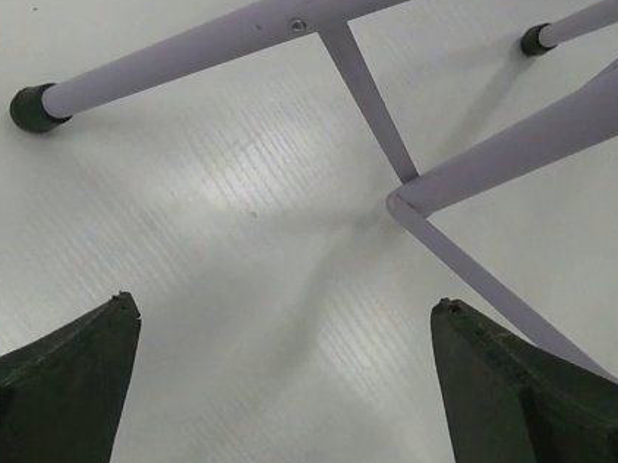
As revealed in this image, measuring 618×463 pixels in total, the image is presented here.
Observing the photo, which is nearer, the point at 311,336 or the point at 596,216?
the point at 311,336

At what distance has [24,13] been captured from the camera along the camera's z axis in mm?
269

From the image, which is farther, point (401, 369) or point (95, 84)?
point (401, 369)

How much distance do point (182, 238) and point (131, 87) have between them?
8.6 centimetres

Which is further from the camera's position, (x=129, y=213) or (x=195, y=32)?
(x=129, y=213)

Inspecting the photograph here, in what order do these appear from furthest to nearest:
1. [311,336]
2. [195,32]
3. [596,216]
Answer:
1. [596,216]
2. [311,336]
3. [195,32]

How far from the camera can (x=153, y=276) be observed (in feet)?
0.872

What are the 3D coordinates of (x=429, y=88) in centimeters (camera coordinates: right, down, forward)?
(7.4, -8.7, 35.2)

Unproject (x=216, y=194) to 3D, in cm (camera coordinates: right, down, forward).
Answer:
(-4.6, -1.8, 28.6)

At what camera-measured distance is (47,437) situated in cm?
9.9

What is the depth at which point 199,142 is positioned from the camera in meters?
0.288

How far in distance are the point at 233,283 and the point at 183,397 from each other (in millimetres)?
58

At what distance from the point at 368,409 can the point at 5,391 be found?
23.0 cm

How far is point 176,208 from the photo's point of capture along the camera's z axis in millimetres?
277

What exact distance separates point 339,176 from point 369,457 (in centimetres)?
14.8

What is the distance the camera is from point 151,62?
0.197m

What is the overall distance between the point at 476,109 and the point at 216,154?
0.174m

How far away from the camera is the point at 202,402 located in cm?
26.2

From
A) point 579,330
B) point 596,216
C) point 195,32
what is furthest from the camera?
point 596,216

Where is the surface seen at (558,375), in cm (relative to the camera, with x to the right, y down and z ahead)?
(4.0, 2.3, 9.2)

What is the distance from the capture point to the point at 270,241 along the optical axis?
29.1 centimetres

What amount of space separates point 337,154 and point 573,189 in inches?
6.83

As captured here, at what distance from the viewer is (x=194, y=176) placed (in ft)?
0.930
